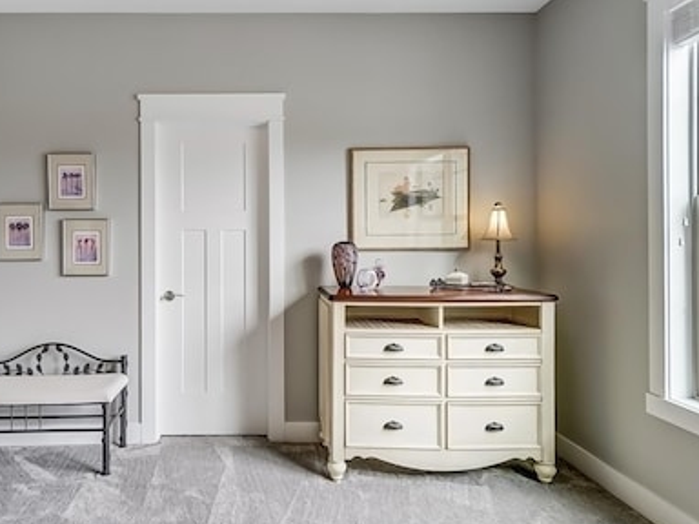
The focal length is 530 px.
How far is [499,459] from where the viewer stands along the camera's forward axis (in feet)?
9.43

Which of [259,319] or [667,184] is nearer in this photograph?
[667,184]

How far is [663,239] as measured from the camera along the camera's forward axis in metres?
2.44

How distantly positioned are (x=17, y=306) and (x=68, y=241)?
1.67ft

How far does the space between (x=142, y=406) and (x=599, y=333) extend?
2.53 meters

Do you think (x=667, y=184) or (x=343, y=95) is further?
(x=343, y=95)

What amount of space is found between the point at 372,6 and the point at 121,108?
1.62 m

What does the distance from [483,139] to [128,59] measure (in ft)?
7.31

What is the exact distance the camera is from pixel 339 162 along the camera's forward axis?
10.7 ft

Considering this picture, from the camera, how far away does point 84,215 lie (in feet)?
9.87

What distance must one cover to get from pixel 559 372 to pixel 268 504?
1.81 metres

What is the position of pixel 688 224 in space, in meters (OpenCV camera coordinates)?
(1.36, -0.16, 2.43)

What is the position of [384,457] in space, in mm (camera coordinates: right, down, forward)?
(154, 974, 2780)

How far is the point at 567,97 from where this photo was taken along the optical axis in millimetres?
3115

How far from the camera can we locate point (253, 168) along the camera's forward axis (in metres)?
3.25

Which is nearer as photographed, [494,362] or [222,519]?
[222,519]

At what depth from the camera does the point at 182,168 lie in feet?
10.4

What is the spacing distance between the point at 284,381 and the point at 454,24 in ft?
7.92

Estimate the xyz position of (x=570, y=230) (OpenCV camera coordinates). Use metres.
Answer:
(1.17, -0.18, 3.12)

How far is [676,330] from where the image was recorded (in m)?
2.45

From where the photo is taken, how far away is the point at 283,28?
3163mm
